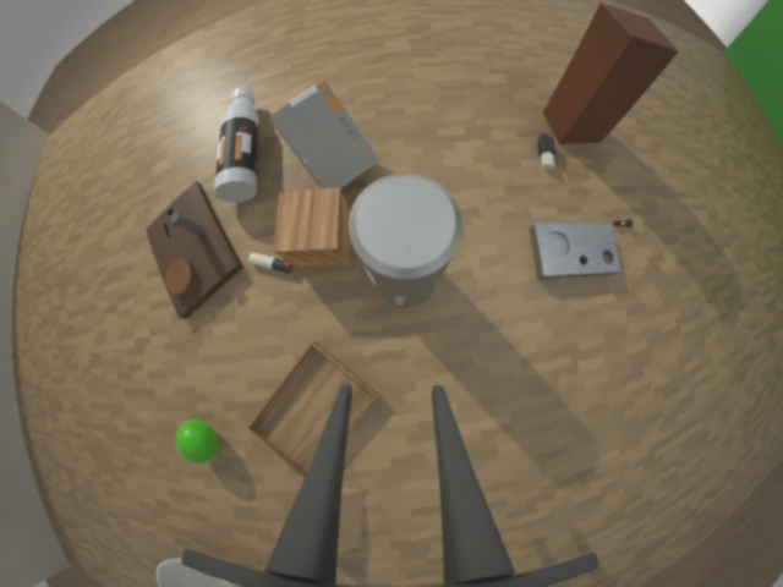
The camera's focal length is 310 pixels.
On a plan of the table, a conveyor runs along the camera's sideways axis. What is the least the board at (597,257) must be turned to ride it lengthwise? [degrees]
3°
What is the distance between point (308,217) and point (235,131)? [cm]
14cm
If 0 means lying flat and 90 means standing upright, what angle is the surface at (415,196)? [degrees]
0°
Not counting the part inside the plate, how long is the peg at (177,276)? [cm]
1cm
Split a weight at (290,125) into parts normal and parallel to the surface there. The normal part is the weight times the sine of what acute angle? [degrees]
49°
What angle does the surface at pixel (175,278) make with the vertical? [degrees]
90°
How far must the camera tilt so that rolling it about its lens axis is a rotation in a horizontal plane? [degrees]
9°
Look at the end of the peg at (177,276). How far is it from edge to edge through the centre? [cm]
4cm
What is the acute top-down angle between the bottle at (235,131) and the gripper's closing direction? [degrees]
80°
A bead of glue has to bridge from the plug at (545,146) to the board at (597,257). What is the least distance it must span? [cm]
7cm
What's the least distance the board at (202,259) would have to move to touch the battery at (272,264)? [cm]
1cm
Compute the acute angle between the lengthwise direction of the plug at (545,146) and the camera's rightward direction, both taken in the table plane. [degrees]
83°
